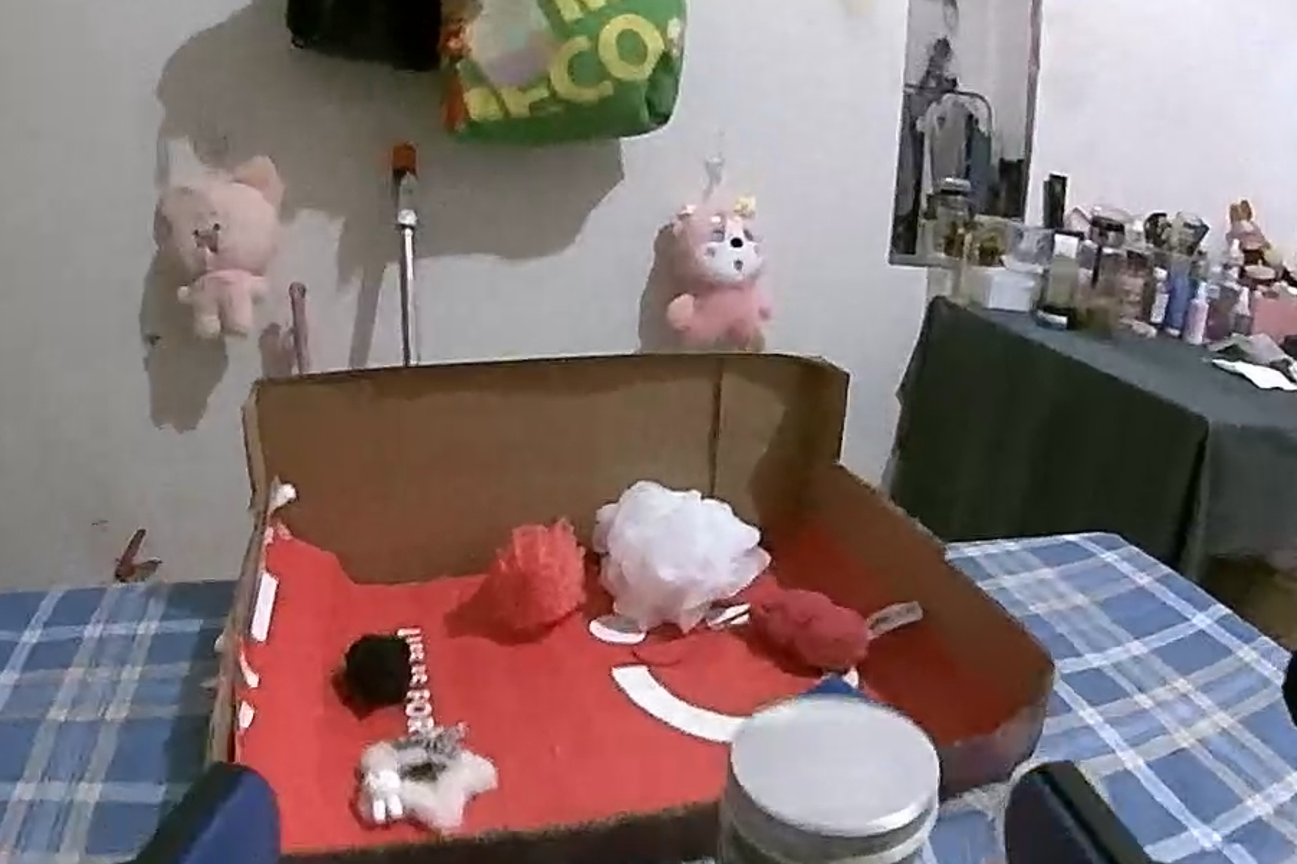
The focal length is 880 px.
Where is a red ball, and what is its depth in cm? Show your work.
Location: (800, 626)
Edges: (753, 603), (861, 657)
Apparent size = √((861 - 753)² + (657 - 603)²) = 121 px
Actual size ≈ 6.9 cm
Distance from the camera = focal length × actual size / apparent size = 880 × 6.9 / 121 = 50.2 cm
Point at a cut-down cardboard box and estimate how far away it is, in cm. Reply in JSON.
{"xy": [409, 470], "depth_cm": 51.6}
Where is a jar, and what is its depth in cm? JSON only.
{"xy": [833, 788], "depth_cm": 21.3}
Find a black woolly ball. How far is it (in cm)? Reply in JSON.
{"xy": [377, 664], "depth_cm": 41.3}
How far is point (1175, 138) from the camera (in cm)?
149.4
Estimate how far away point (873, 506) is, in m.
0.516
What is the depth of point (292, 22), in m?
1.004
